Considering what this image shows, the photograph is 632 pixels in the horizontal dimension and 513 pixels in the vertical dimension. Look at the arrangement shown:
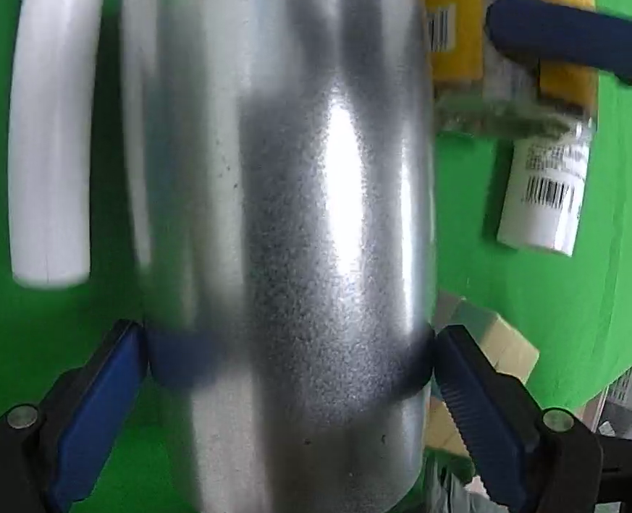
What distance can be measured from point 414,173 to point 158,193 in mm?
57

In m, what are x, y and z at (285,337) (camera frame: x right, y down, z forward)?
(-0.006, 0.017, 0.092)

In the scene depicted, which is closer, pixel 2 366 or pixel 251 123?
pixel 251 123

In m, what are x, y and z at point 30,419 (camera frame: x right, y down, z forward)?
(-0.057, 0.036, 0.074)

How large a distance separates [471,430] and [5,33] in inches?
6.93

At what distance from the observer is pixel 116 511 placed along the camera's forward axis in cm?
14.9

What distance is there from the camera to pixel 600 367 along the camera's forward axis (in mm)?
348

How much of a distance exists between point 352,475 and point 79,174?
106 mm

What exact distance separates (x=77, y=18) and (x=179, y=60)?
4.4 centimetres

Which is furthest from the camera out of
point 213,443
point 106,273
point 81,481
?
point 106,273

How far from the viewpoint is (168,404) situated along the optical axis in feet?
0.36

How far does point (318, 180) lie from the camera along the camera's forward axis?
8.6 centimetres

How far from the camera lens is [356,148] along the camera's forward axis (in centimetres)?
8.8

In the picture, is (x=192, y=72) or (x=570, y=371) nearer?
(x=192, y=72)

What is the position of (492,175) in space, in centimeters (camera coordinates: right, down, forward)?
(9.5, -4.1, 22.2)

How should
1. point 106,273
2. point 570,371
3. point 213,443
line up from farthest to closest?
point 570,371 > point 106,273 > point 213,443

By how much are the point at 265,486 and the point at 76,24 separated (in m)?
0.13

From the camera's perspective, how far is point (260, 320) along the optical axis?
0.299 ft

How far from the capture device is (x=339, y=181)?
0.09 metres

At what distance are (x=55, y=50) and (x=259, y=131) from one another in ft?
0.21

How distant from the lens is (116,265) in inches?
5.50

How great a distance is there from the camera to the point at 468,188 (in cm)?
21.4

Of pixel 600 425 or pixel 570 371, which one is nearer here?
pixel 570 371
